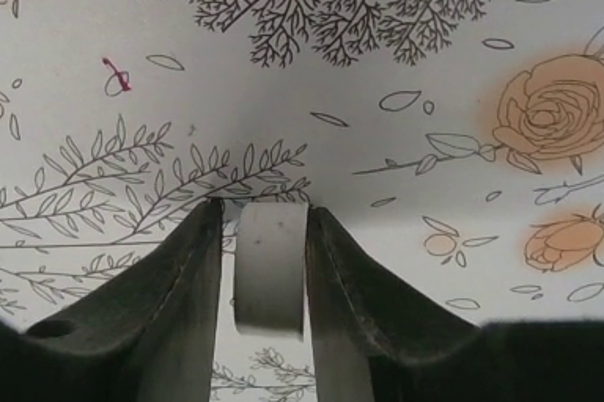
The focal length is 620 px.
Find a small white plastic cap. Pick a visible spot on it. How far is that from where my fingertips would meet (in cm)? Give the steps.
Where the fingertips would meet: pixel (261, 216), depth ≈ 14.9 cm
Small white plastic cap: pixel (271, 274), depth ≈ 13.5 cm
Ahead = object depth - fingertip depth = 13.5 - 14.9 = -1.4 cm
Right of the fingertips ≈ 0.2 cm
Down from the fingertips ≈ 1.1 cm
Total distance = √(ahead² + right² + down²) = √((-1.4)² + 0.2² + 1.1²) = 1.8 cm
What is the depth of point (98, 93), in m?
0.133
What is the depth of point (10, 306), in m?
0.177
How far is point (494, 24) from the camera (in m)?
0.119
